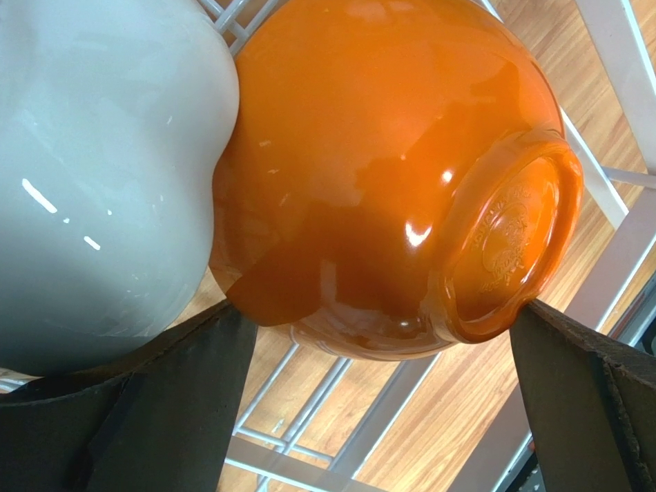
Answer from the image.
- From the camera's view, to reach the glossy white dish at 61,171, which way must the bowl at 371,171 travel horizontally?
= left
- Relative to where the glossy white dish at 61,171 is, is the bowl at 371,171 closer to the lens or farther from it?
= farther
